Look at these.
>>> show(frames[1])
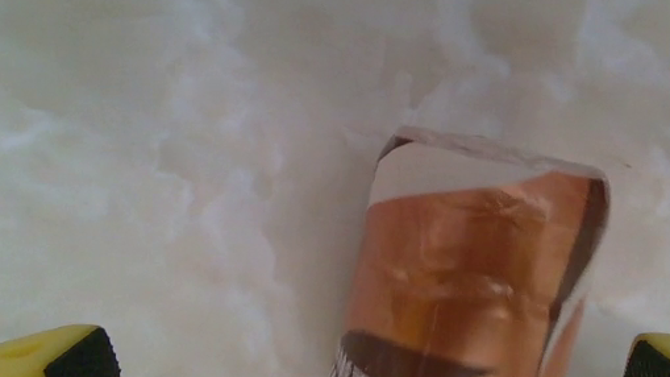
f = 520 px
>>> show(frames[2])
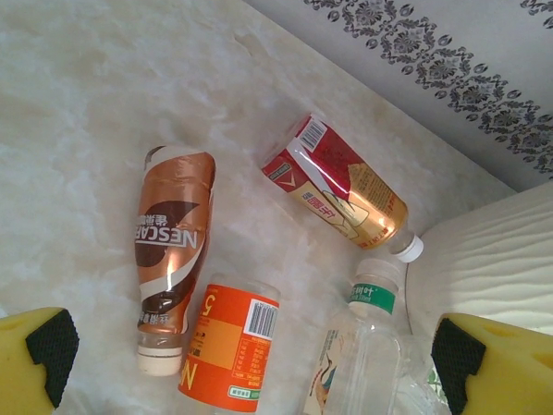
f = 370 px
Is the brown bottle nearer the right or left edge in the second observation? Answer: left
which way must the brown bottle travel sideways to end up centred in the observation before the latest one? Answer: left
